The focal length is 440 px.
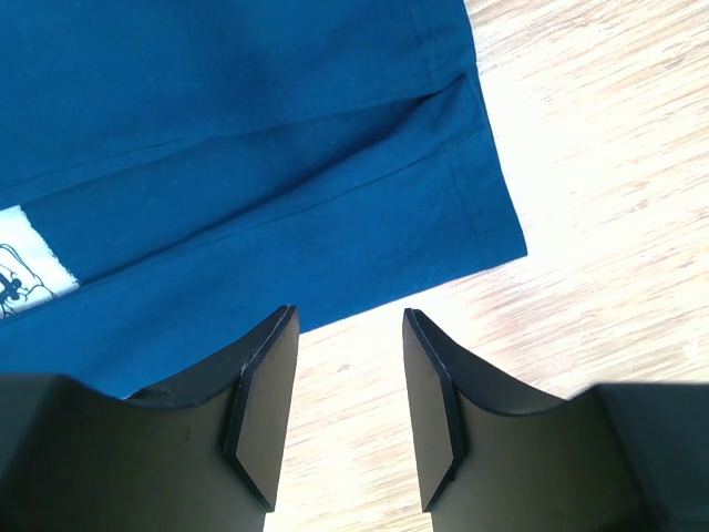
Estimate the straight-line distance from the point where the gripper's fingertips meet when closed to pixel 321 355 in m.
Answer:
0.15

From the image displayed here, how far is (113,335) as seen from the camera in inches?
11.10

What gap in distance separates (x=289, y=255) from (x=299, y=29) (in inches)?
4.80

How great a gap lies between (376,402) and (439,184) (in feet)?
0.54

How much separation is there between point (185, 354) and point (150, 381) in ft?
0.12

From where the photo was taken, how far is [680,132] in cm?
24.1

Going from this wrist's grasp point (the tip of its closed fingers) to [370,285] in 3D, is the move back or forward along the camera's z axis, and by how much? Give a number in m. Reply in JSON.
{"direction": "forward", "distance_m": 0.119}

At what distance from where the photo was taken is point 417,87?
8.60 inches

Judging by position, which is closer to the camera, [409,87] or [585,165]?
[409,87]

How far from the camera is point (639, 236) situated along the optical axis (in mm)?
265

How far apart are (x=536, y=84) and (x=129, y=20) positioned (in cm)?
20.9

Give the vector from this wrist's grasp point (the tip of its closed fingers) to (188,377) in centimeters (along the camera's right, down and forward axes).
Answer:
(-3.0, 0.4, -6.5)

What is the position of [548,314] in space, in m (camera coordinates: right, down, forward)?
(0.128, 0.032, 0.287)

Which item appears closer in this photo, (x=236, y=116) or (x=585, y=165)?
(x=236, y=116)

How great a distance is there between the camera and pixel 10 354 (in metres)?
0.28

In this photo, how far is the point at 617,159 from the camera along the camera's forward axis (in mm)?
246

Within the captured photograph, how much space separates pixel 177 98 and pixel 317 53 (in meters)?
0.08

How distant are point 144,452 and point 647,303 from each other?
320 mm

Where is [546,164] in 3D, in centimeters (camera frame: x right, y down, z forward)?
(10.9, -5.8, 24.7)

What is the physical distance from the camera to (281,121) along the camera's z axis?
0.748 feet

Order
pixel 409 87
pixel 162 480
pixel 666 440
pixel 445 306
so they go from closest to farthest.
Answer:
1. pixel 666 440
2. pixel 162 480
3. pixel 409 87
4. pixel 445 306

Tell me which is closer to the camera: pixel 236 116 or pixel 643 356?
pixel 236 116

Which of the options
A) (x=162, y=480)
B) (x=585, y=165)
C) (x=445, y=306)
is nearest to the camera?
(x=162, y=480)

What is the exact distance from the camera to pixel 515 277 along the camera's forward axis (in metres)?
0.28

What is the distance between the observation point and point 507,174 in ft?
0.81

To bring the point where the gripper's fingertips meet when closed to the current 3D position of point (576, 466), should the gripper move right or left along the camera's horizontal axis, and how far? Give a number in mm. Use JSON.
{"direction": "right", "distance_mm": 23}

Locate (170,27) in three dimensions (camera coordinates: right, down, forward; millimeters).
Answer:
(-92, -117, 211)
